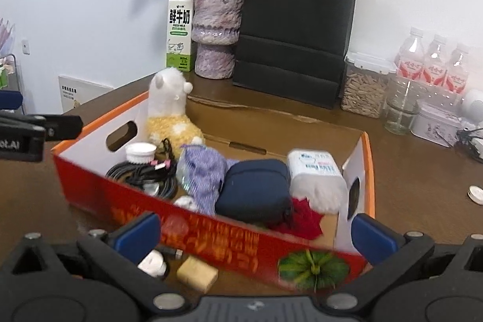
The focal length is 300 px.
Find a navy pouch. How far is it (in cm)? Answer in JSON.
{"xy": [255, 192], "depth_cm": 27.3}
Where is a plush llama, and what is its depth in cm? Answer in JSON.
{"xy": [169, 89], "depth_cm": 36.9}
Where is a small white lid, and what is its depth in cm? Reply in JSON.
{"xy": [140, 151], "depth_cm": 35.2}
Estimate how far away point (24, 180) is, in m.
0.319
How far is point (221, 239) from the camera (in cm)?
23.4
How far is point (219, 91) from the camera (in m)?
0.680
